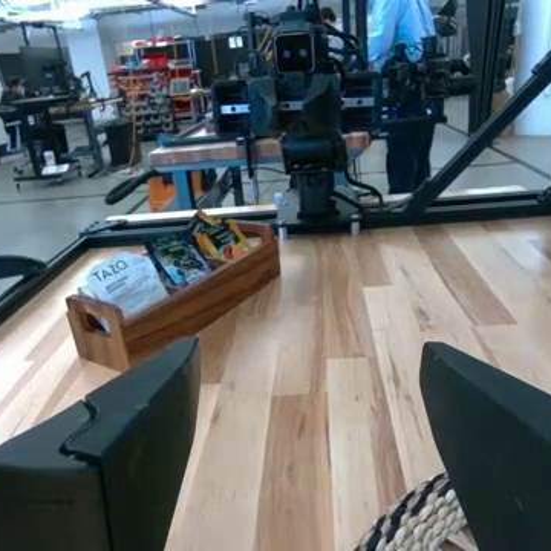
[request] Tell the distance of the fingers tips to the white TAZO sachet. Measure in millimetres. Roughly is fine. Don't use digits.
[reply] Three hundred eighty millimetres.
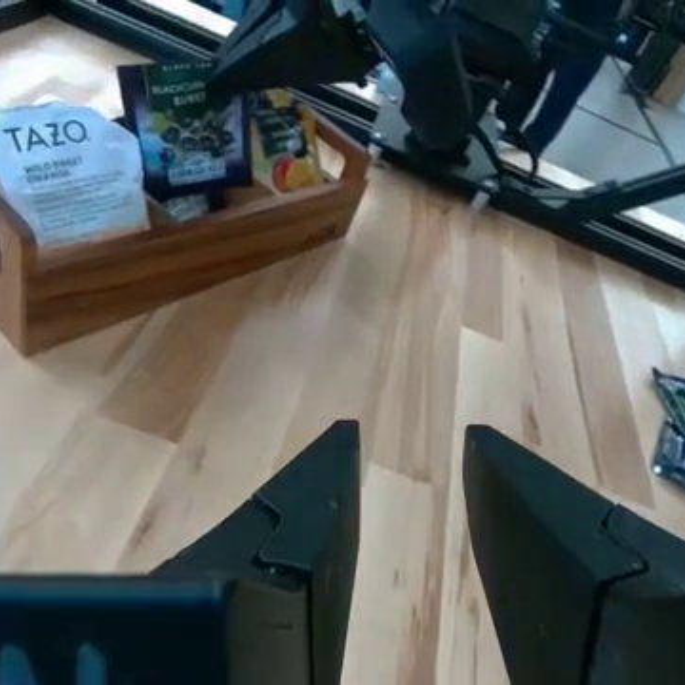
[request] Tell the distance of the fingers tips to the wooden tray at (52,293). Measure in millimetres. Roughly is fine. Don't use digits.
[reply] Two hundred twenty-four millimetres.
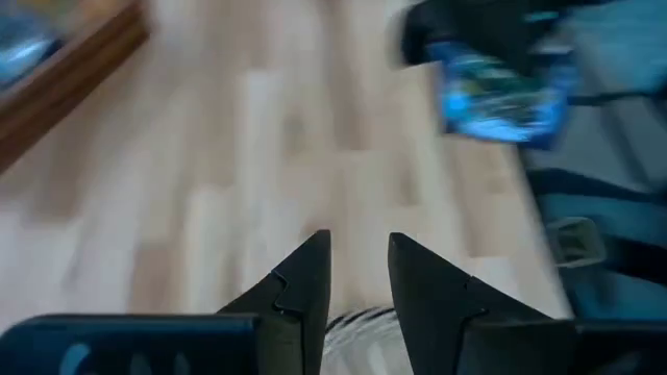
[request] Tell the distance of the fingers tips to the brown wooden tray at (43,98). Measure in millimetres. Roughly is fine. Don't use digits.
[reply] Three hundred twenty-eight millimetres.
